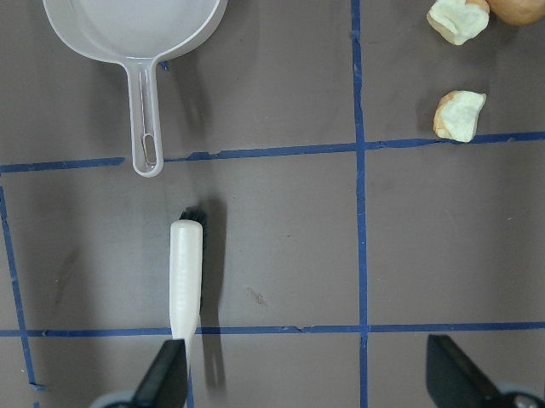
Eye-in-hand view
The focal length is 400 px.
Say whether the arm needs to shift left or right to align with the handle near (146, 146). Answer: left
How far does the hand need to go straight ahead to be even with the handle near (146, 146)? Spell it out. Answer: twenty-nine centimetres
